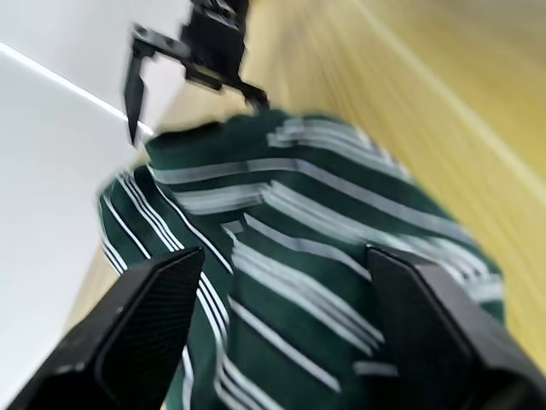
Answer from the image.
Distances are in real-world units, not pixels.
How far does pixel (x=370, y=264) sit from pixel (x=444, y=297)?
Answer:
1.4 in
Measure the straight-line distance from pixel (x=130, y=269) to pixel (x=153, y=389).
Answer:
1.3 in
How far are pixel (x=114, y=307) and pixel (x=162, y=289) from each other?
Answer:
0.5 in
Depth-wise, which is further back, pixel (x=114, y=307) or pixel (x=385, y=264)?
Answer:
Pixel (x=385, y=264)
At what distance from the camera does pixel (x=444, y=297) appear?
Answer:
2.4 in
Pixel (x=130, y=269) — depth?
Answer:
2.9 in
